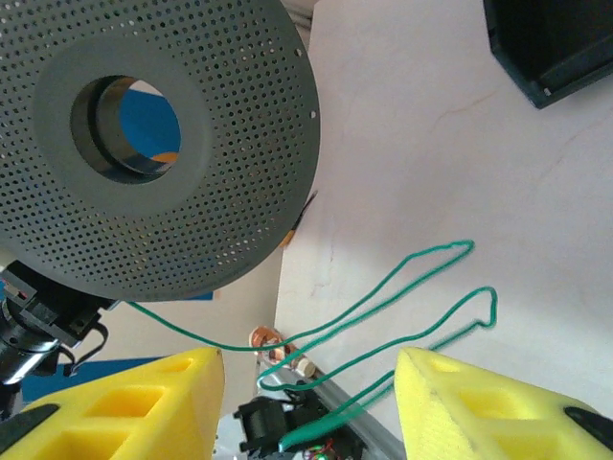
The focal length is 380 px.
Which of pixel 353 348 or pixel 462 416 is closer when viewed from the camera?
pixel 462 416

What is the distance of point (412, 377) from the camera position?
0.264 feet

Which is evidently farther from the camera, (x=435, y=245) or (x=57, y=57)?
(x=435, y=245)

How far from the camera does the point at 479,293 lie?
38.9cm

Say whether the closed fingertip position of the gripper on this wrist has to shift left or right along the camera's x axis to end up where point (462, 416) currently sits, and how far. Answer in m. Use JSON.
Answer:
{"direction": "right", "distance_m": 0.025}

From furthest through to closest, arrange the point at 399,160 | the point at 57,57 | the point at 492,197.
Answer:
the point at 399,160 → the point at 492,197 → the point at 57,57

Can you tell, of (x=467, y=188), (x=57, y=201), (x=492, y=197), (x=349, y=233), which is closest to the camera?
(x=57, y=201)

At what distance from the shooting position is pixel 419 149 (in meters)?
0.484

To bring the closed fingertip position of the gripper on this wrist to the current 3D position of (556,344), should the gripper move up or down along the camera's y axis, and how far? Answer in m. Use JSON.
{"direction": "down", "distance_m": 0.064}

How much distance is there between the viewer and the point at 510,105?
0.374m

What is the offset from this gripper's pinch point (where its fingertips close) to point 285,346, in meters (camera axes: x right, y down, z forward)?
(-0.038, 0.194, 0.642)

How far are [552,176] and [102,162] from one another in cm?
35.6

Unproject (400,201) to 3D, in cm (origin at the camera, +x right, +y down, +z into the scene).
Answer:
(13.0, -3.8, 50.7)

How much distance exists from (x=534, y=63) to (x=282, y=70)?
26.1cm

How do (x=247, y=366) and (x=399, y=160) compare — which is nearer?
(x=399, y=160)

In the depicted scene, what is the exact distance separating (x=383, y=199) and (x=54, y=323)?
0.417 m

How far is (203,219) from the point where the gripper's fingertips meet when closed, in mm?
130

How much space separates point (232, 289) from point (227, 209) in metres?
0.677

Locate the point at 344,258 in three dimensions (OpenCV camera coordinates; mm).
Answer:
(65, 46, 616)

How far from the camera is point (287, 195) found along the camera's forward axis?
0.661ft

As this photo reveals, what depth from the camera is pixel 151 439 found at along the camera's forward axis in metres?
0.056

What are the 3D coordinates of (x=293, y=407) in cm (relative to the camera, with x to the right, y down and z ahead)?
(-1.9, 30.5, 64.2)

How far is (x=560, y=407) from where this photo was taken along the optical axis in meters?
0.064

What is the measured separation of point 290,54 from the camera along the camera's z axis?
17.9cm

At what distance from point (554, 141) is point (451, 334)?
0.221m

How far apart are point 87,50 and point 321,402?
60.1 centimetres

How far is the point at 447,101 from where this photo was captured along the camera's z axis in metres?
0.448
